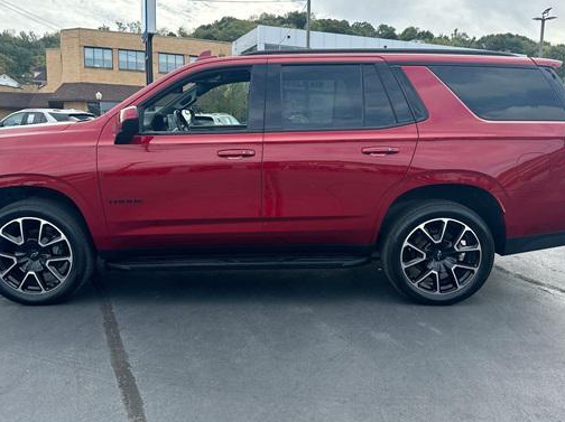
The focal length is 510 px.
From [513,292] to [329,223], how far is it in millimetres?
1930

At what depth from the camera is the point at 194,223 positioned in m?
4.05

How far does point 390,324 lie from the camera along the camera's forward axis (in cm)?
388

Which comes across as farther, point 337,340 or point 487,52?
point 487,52

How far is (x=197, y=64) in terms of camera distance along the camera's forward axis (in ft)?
13.8

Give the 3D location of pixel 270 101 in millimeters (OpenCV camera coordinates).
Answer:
(-96, -887, 4093)

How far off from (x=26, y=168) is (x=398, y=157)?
293 cm

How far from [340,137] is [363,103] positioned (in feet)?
1.23

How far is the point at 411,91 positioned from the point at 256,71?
1.29 meters

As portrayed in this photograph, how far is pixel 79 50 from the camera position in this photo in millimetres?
41852

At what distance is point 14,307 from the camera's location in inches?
163

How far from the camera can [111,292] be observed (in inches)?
177

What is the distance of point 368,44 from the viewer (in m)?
39.4

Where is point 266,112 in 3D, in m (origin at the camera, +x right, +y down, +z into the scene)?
(-0.13, -0.79, 4.07)

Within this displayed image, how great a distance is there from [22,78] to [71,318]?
87.6 metres

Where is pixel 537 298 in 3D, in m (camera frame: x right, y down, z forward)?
(2.27, 0.78, 4.54)

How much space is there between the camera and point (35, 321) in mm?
3859

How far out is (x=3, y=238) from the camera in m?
4.04

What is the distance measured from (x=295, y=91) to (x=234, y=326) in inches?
76.2
